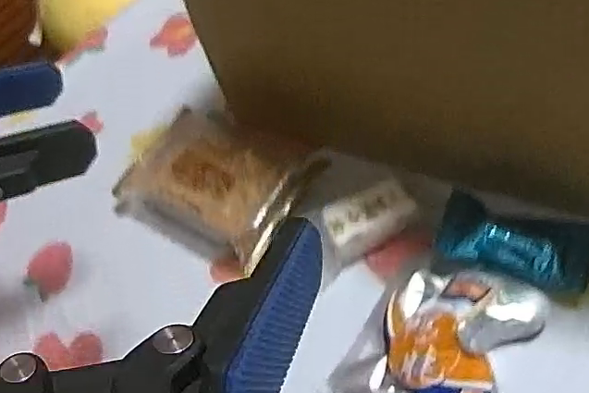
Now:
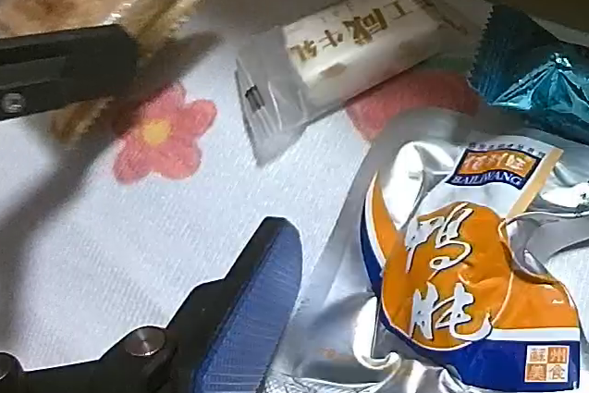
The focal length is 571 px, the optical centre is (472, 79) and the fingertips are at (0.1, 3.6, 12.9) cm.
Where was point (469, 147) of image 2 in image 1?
[451, 278]
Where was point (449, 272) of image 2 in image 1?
[424, 344]
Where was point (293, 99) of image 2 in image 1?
[332, 255]
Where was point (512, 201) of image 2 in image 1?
[467, 311]
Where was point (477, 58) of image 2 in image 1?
[441, 226]
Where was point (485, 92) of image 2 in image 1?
[445, 247]
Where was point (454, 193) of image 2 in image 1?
[437, 304]
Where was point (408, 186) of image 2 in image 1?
[414, 297]
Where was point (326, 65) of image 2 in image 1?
[350, 233]
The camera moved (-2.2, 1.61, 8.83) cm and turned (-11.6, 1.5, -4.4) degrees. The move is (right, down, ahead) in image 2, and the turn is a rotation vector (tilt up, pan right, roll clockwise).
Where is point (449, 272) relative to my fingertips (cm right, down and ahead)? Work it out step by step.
Match in image 1: (424, 344)
Lens distortion: too large to triangulate
Estimated depth ≈ 10.2 cm
Right of the camera ≈ -0.4 cm
Down from the camera ≈ 3.6 cm
Offset = (right, down, depth) − fingertips = (-0.4, 3.6, 10.2) − (0.1, 3.6, 12.9) = (-0.5, 0.0, -2.7) cm
Would closing now pinch that exact spot? maybe
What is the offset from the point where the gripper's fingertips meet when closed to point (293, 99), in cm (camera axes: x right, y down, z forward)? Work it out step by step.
Match in image 1: (332, 255)
Lens distortion: too large to triangulate
Estimated depth ≈ 13.4 cm
Right of the camera = (x − centre x) × depth ÷ focal length = (293 − 472) × 13.4 ÷ 571 = -4.2 cm
Down from the camera = (y − centre y) × depth ÷ focal length = (99 − 79) × 13.4 ÷ 571 = 0.5 cm
Offset = (right, down, depth) − fingertips = (-4.2, 0.5, 13.4) − (0.1, 3.6, 12.9) = (-4.3, -3.1, 0.5) cm
Would closing now pinch that exact spot? no
